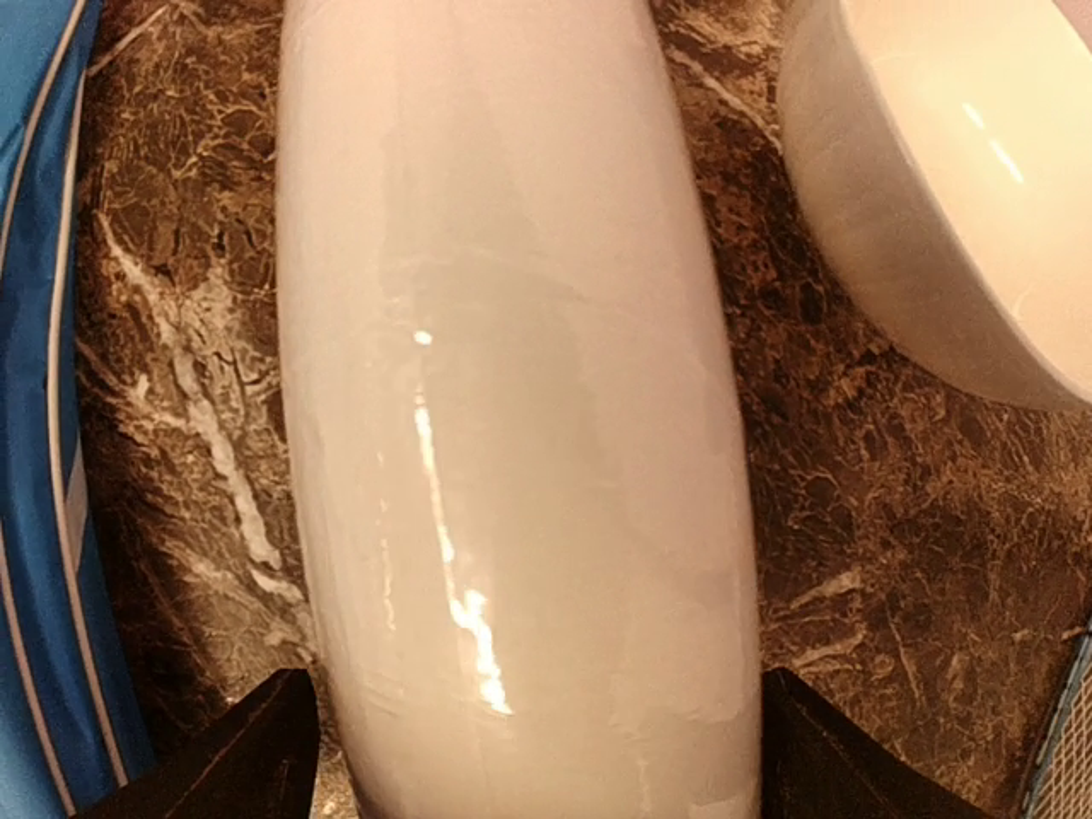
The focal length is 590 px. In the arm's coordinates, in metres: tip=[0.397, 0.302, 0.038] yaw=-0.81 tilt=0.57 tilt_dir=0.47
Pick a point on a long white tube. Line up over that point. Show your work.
Long white tube: pixel (514, 413)
Where the gripper would land: (532, 707)
Offset right in the picture ~ -0.008 m
Offset up in the picture ~ 0.049 m
Picture right, in the arm's axes = (cos(yaw), sin(yaw)) = (cos(-0.81), sin(-0.81)) = (0.689, -0.724)
Picture up, in the arm's axes = (-sin(yaw), cos(yaw)) = (0.724, 0.689)
Move = offset right * picture right + offset up * picture up = -0.008 * (0.689, -0.724) + 0.049 * (0.724, 0.689) = (0.030, 0.040) m
Goal = tip + move = (0.397, 0.302) + (0.030, 0.040) = (0.427, 0.342) m
Distance to move = sqrt(0.030**2 + 0.040**2) = 0.050 m
Lined up to begin with (within 0.02 m)? 0.050 >= 0.02, so no
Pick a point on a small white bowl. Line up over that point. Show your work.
Small white bowl: pixel (939, 115)
Where the gripper would land: (532, 707)
Offset right in the picture ~ 0.108 m
Offset up in the picture ~ 0.131 m
Picture right, in the arm's axes = (cos(yaw), sin(yaw)) = (cos(-0.81), sin(-0.81)) = (0.689, -0.724)
Picture up, in the arm's axes = (-sin(yaw), cos(yaw)) = (0.724, 0.689)
Move = offset right * picture right + offset up * picture up = 0.108 * (0.689, -0.724) + 0.131 * (0.724, 0.689) = (0.169, 0.012) m
Goal = tip + move = (0.397, 0.302) + (0.169, 0.012) = (0.566, 0.314) m
Distance to move = sqrt(0.169**2 + 0.012**2) = 0.169 m
Lined up to begin with (within 0.02 m)? 0.169 >= 0.02, so no
